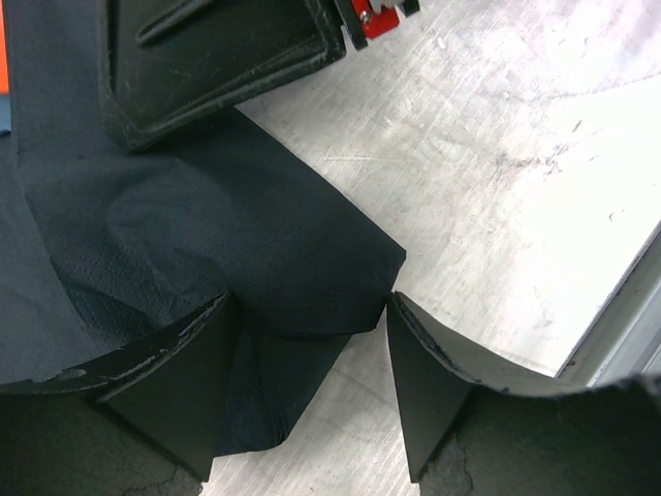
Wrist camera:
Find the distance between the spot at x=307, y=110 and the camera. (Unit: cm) 15.8cm
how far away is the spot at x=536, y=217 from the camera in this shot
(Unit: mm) 170mm
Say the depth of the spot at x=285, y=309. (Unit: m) 0.148m
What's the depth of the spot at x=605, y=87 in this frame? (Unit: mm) 173mm
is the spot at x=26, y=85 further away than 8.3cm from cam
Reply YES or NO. YES
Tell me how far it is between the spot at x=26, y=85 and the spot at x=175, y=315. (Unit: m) 0.095m
